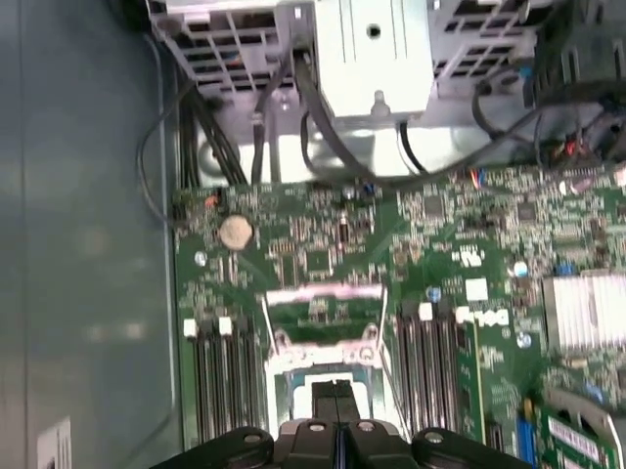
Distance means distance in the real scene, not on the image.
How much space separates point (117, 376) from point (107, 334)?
21mm

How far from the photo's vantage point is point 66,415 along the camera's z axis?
5.25 inches

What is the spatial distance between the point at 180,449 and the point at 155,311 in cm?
9.0

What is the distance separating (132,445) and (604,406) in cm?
22.1

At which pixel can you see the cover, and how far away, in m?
(323, 291), 0.239 m

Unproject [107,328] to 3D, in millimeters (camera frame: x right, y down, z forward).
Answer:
(-86, 38, 163)

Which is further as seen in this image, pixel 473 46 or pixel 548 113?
pixel 548 113

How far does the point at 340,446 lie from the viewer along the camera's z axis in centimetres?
10.9

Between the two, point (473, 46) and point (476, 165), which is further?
point (476, 165)

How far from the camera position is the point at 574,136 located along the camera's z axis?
234 mm

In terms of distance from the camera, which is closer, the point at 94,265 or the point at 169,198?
the point at 94,265

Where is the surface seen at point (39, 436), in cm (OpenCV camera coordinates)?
(-8.5, 6.2, 12.0)

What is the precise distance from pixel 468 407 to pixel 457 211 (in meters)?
0.115

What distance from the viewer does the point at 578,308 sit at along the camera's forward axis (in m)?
0.227

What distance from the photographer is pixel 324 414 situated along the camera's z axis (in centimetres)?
12.7

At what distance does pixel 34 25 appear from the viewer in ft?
0.440

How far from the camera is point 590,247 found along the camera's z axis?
0.239 m

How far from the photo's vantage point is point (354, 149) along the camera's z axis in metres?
0.257
